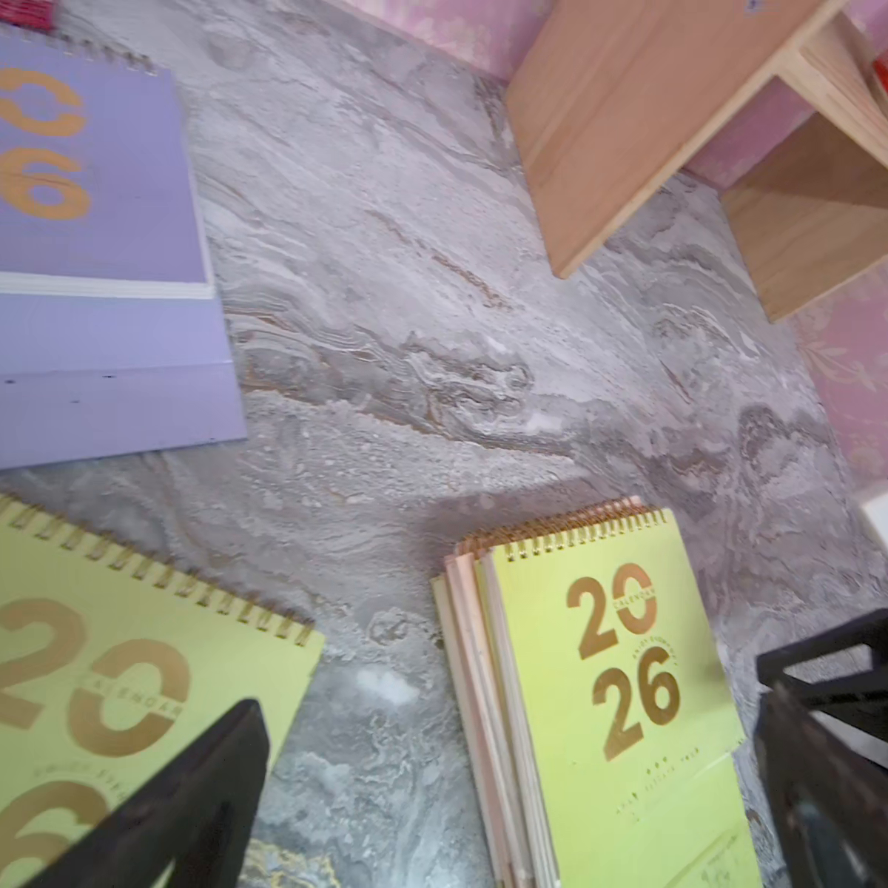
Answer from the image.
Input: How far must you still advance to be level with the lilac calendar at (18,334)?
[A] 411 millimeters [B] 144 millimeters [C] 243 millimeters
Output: B
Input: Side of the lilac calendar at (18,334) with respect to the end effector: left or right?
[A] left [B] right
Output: A
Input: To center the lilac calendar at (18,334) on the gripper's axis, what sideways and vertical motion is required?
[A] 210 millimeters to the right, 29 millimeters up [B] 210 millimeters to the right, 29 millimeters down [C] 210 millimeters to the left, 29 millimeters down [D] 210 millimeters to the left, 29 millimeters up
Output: D
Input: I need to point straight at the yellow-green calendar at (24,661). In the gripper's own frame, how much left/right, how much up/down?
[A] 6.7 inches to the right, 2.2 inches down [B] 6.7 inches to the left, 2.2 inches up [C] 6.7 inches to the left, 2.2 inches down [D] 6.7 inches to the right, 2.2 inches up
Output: C
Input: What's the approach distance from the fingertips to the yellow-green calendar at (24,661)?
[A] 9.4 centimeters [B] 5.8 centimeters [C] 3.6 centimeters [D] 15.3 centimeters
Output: B
